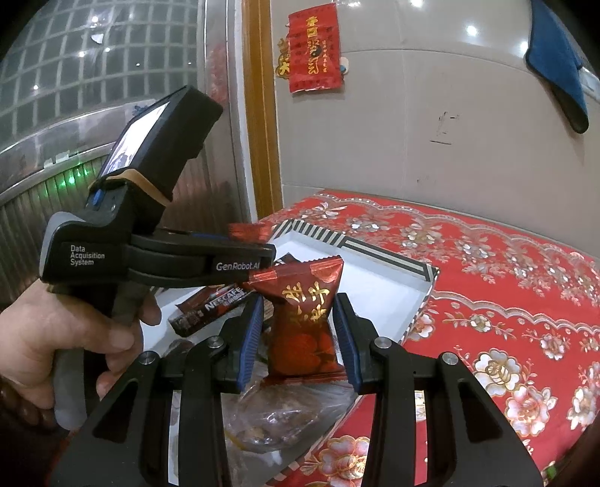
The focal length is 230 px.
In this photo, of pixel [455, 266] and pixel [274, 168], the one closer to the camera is pixel [455, 266].
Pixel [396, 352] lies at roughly three inches from the camera.
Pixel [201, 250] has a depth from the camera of four inches.
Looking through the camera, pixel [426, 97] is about fifteen inches away.
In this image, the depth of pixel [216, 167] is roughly twenty-two inches.
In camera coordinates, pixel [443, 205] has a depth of nineteen inches.
